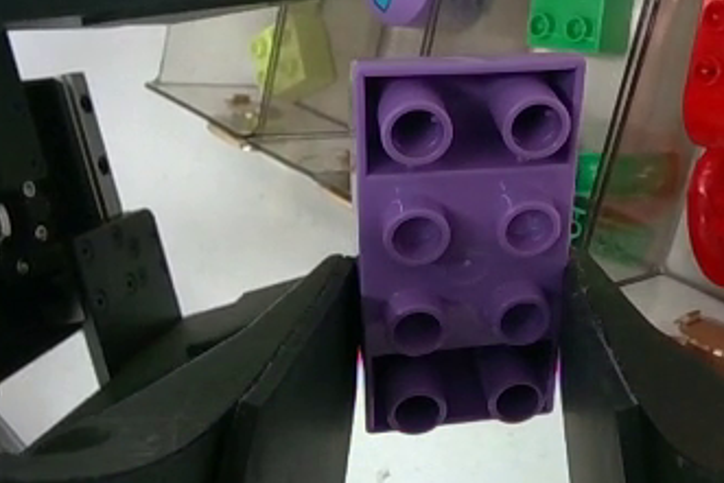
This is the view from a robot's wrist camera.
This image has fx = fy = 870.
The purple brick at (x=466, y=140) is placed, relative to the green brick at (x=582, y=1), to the left in this shot.
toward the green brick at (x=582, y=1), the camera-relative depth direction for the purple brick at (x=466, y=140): farther
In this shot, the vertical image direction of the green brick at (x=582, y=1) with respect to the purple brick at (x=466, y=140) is up.
